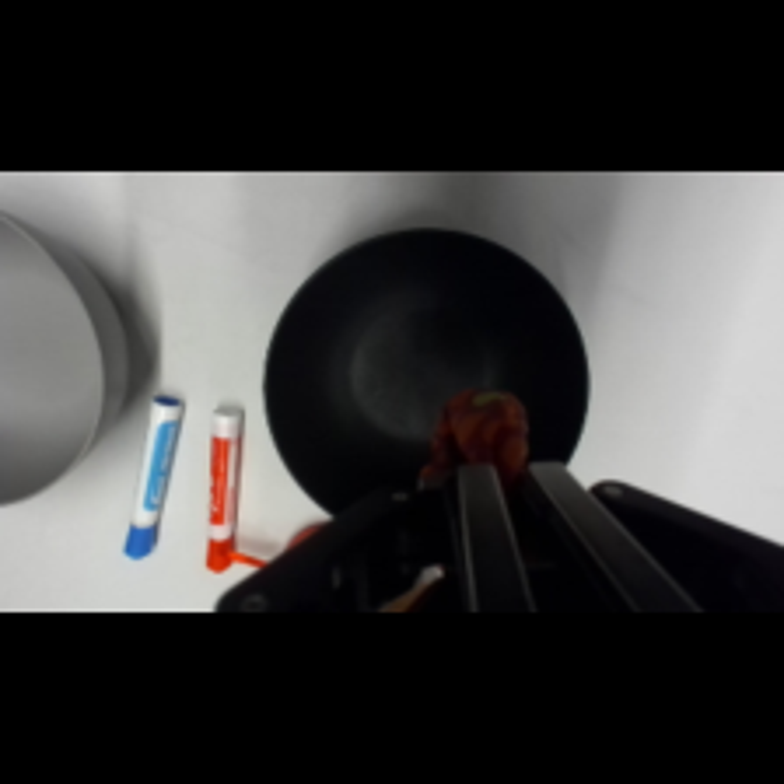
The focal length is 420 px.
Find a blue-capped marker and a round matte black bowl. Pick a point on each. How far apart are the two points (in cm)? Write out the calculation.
Blue-capped marker: at (166, 414), depth ≈ 28.0 cm
Round matte black bowl: at (362, 362), depth ≈ 28.4 cm
Offset across the image ≈ 13.4 cm
Depth offset = 28.4 − 28.0 = 0.4 cm
Distance = √(offset across the image² + depth offset²) = √(13.4² + 0.4²) = 13.4 cm
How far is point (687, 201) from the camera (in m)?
0.266
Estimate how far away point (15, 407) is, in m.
0.291
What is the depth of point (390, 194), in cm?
26.5
